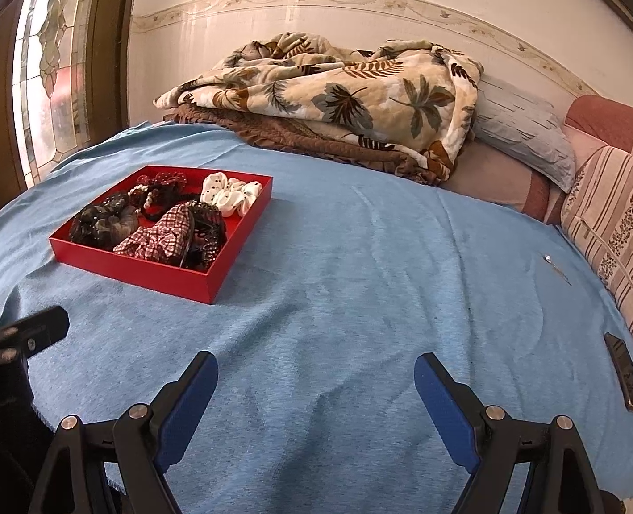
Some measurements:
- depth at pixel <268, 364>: 0.189 metres.
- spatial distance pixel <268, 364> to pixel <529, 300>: 0.359 metres.
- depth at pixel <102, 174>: 0.432 metres.
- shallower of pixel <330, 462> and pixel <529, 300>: Pixel <330, 462>.
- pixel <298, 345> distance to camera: 0.207 metres.
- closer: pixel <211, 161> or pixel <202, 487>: Pixel <202, 487>.
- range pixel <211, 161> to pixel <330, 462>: 0.557 metres.
